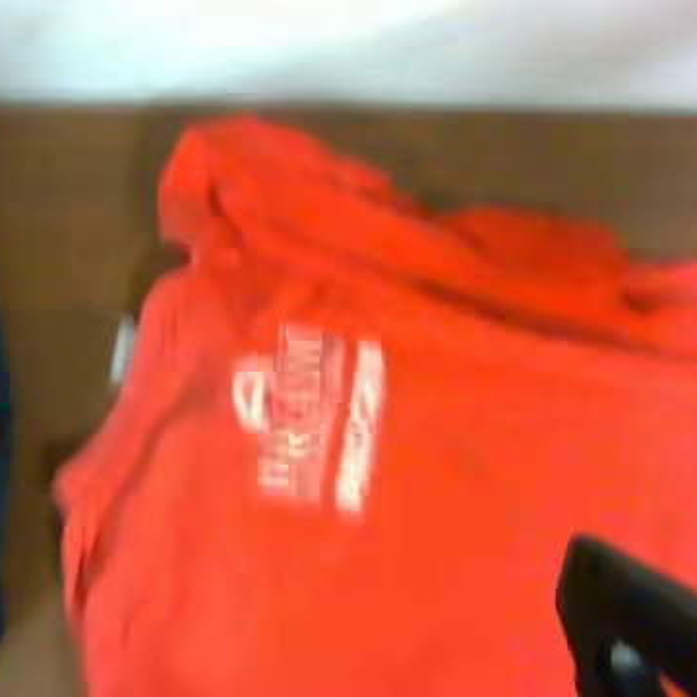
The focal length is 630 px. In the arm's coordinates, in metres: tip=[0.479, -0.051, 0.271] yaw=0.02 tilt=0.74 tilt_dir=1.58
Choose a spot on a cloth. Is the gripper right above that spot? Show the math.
Cloth: pixel (436, 390)
Where the gripper would land: (249, 543)
Gap right in the image ≈ 0.113 m
Gap up in the image ≈ 0.092 m
Image right, in the arm's axes = (cos(yaw), sin(yaw)) = (cos(0.02), sin(0.02)) = (1.000, 0.020)
Image up, in the arm's axes = (-sin(yaw), cos(yaw)) = (-0.020, 1.000)
Move = gap right × image right + gap up × image up = 0.113 × (1.000, 0.020) + 0.092 × (-0.020, 1.000) = (0.111, 0.094) m
Goal = tip + move = (0.479, -0.051) + (0.111, 0.094) = (0.590, 0.043) m
Distance to move = √(0.111² + 0.094²) = 0.145 m
Lined up (within 0.02 m)? 0.145 ≥ 0.02, so no
